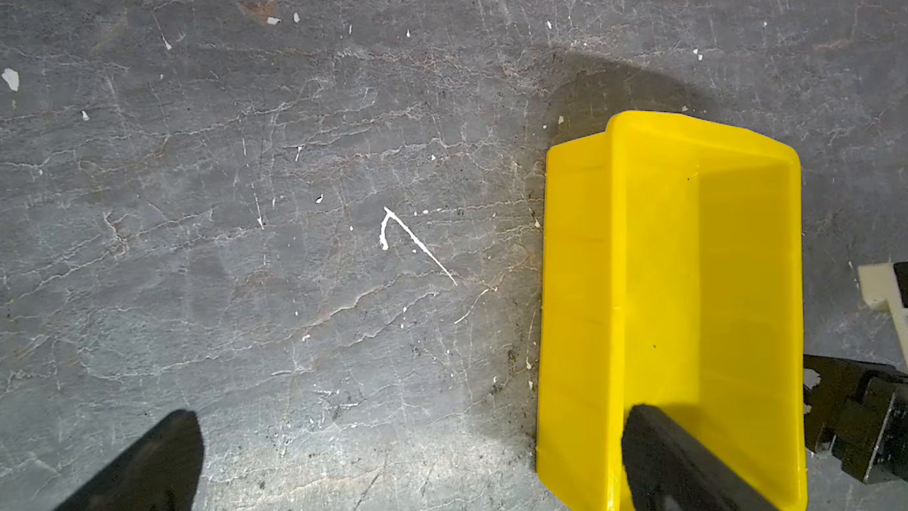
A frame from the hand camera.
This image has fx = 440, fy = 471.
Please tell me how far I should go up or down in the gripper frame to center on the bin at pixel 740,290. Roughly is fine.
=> 13 centimeters down.
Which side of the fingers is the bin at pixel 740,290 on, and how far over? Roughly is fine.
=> 25 centimeters right.
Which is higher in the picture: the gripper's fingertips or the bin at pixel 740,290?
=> The bin at pixel 740,290.
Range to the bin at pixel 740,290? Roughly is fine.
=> About 34 centimeters.
